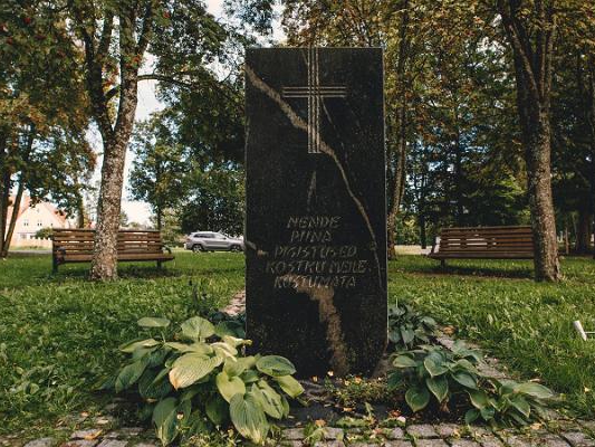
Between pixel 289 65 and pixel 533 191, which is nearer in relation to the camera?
pixel 289 65

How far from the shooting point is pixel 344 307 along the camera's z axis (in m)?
3.80

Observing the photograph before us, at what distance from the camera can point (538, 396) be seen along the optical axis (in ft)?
8.91

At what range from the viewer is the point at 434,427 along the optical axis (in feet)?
8.96

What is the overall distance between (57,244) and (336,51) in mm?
9586

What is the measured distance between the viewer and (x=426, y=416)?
114 inches

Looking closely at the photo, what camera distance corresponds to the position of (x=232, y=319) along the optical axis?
14.7 ft

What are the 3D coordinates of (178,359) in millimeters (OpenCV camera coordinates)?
(-708, 805, 2697)

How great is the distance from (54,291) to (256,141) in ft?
18.1

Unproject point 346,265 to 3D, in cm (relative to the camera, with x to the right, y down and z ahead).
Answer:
(42, 36, 382)

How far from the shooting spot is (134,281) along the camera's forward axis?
905 cm

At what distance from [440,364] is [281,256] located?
153 centimetres

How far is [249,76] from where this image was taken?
3943 mm

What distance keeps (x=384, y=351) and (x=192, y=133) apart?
9635 mm

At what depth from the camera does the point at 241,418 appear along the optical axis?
2.52 metres

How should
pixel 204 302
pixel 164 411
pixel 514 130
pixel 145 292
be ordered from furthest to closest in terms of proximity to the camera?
pixel 514 130 > pixel 145 292 > pixel 204 302 > pixel 164 411

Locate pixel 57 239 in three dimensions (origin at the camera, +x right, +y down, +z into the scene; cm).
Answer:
(-576, 39, 1100)

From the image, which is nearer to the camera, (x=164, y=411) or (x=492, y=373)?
(x=164, y=411)

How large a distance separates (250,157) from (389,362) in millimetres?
2213

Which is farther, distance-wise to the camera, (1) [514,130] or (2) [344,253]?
(1) [514,130]

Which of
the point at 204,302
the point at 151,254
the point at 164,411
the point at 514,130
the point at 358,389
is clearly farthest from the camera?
the point at 514,130

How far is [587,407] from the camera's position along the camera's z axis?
290 centimetres

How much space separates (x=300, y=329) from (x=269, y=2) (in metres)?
9.99
